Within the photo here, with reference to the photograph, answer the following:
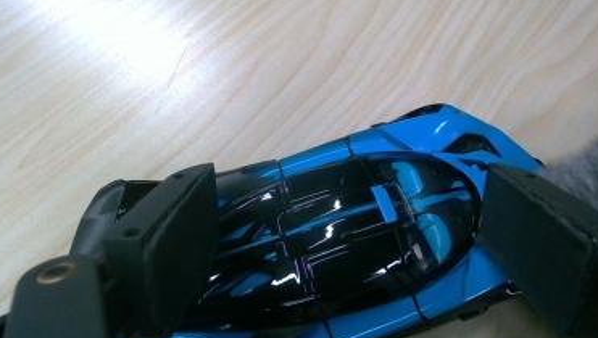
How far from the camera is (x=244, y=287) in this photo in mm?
89

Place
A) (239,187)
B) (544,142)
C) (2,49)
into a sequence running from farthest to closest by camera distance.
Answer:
(2,49) → (544,142) → (239,187)

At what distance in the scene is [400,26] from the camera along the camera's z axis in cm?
17.8

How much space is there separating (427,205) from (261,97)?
0.097m

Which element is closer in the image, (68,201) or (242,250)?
(242,250)

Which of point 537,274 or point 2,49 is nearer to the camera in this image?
point 537,274

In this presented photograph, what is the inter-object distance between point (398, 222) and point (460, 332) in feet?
0.155

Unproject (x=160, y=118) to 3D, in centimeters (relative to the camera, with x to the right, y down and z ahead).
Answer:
(-6.4, -2.4, 16.5)

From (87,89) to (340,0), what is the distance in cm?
14.1

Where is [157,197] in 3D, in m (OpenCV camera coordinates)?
(-0.029, 0.006, 0.072)

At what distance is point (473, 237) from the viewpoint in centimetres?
9.1

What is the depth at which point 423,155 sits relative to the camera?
108mm

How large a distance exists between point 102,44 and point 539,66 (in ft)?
0.738

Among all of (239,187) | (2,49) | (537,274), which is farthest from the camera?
(2,49)

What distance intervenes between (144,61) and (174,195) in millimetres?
140

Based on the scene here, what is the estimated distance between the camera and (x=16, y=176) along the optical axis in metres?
0.158

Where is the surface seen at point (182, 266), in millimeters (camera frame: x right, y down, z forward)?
(-22, 19, 69)

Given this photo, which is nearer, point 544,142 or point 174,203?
point 174,203

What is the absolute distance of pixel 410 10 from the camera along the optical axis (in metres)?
0.183

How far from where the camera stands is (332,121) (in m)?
0.153

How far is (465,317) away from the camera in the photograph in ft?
0.305

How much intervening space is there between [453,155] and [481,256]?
35 millimetres

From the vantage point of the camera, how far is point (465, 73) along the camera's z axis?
158 millimetres
